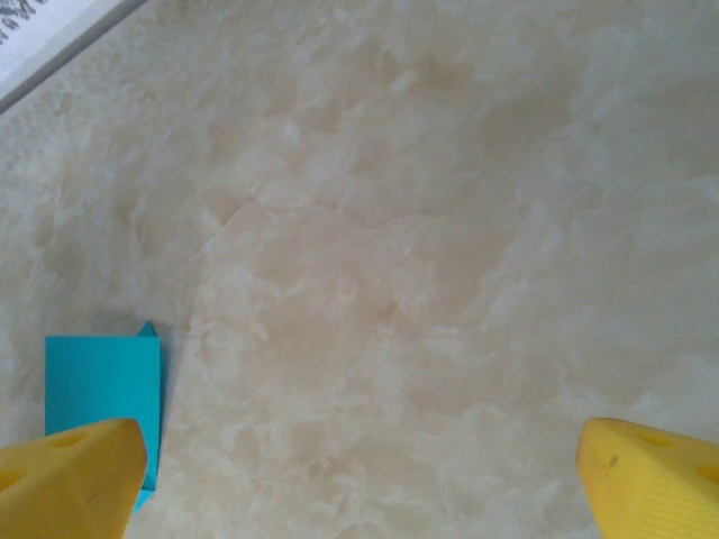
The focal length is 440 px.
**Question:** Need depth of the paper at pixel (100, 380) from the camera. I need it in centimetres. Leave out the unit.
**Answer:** 31.2

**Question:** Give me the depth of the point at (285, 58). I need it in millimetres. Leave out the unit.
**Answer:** 306

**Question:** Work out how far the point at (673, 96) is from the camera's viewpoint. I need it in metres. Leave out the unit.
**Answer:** 0.181

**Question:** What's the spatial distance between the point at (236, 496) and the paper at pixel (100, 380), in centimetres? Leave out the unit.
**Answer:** 13.8

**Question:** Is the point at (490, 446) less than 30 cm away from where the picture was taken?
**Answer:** Yes

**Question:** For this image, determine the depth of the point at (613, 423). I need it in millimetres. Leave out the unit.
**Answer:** 84

